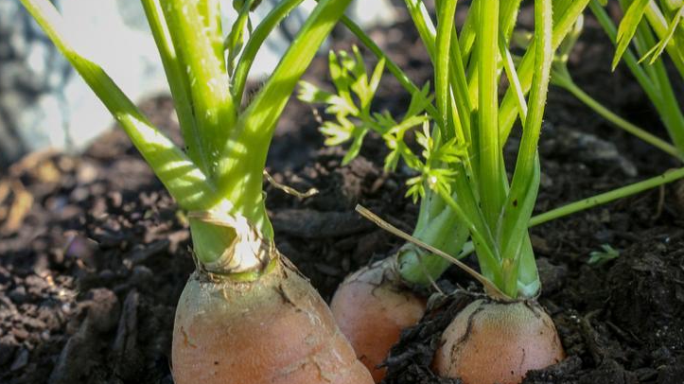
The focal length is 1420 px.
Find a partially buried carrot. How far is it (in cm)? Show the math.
Location: (497, 346)
Edges: (431, 366), (554, 327)
Span in pixels = √((554 − 431)² + (366 − 327)²) = 129 px
Real span ≈ 3.0 cm
Distance = focal length × real span ÷ span in pixels = 1420 × 3.0 ÷ 129 = 33.0 cm
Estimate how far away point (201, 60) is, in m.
0.30
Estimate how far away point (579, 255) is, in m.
0.38
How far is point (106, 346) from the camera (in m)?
0.39
